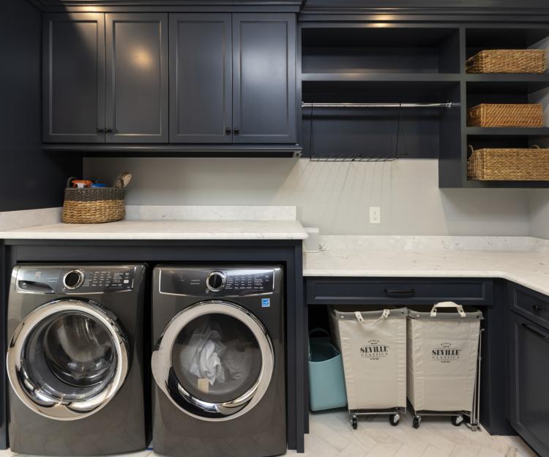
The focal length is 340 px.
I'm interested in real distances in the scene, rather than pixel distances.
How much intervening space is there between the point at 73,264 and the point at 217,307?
716mm

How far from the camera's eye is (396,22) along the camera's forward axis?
196cm

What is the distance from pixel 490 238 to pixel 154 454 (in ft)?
7.73

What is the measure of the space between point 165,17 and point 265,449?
2311 mm

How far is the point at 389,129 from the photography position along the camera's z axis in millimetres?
2262

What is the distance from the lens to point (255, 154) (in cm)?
220

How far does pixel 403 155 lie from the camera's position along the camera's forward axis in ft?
7.36

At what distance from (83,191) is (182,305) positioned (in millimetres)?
999

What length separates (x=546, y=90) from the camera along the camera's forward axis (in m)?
2.08

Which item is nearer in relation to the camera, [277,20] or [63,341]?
[63,341]

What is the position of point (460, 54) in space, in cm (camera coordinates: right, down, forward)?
(109, -102, 197)

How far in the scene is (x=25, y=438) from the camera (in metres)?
1.56

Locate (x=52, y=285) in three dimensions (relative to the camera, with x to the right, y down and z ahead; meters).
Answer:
(-1.00, 0.26, 1.52)

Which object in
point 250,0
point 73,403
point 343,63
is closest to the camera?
point 73,403

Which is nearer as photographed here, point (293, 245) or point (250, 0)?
point (293, 245)

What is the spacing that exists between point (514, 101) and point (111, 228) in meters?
2.61

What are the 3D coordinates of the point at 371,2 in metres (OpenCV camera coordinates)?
(0.56, -1.30, 1.94)

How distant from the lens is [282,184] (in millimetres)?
2312

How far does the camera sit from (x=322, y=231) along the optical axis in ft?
7.58

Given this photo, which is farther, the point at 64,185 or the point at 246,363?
the point at 64,185

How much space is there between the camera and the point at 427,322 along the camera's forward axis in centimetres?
170

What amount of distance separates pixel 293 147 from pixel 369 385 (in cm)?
135

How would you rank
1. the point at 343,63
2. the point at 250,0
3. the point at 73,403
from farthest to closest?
1. the point at 343,63
2. the point at 250,0
3. the point at 73,403
